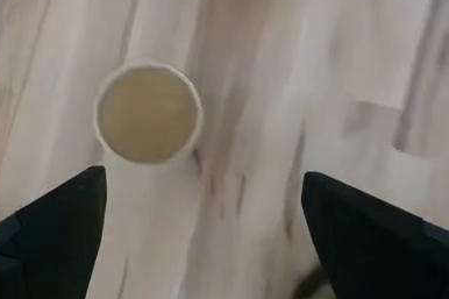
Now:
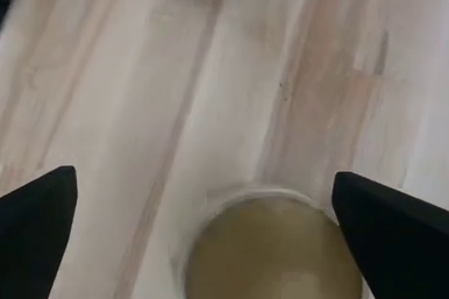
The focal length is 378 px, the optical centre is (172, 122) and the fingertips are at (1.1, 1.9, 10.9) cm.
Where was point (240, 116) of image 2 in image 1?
[170, 33]
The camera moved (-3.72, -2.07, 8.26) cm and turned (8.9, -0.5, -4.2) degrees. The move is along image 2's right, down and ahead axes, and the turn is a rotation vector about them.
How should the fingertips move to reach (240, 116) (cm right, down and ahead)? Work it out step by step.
Match in image 1: (170, 33)
Lens distortion: small
Corrected for the turn = (170, 33) rotated by (-8.9, 0.5, 4.2) degrees = (178, 93)
Shift in x = 178 - 240 = -62 px
Pixels from centre = 178 - 172 = 6 px
Depth = (focal length * move right - pixels from centre * move ahead) / shift = (378 * (-3.72) - 6 * 8.26) / (-62) = (-1406.16 - 49.56) / (-62) = -1455.72 / (-62) = 23.5 cm
Right of the camera = (x - centre x) * depth / focal length = (240 - 172) * 23.5 / 378 = 4.2 cm
Down from the camera = (y - centre y) * depth / focal length = (116 - 122) * 23.5 / 378 = -0.4 cm
From the fingertips = (right, down, depth) - fingertips = (4.2, -0.4, 23.5) - (1.1, 1.9, 10.9) = (3.1, -2.3, 12.6) cm
Between the fingers? no
